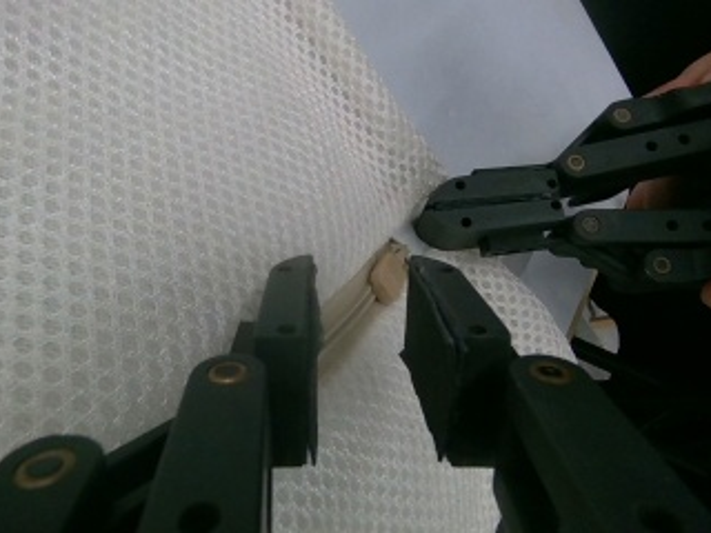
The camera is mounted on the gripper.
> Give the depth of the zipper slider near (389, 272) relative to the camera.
5.2 in
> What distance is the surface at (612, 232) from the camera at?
5.6 in
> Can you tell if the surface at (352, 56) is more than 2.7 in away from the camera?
yes
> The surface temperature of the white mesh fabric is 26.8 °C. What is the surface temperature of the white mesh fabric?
The white mesh fabric has a surface temperature of 26.8 °C.
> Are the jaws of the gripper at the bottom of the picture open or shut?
Open
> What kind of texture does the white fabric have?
It is a mesh covered in a regular pattern of small holes.
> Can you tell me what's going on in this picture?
Two black grippers are positioned around a white mesh fabric item with a beige zipper, and part of a hand is visible at the right edge.
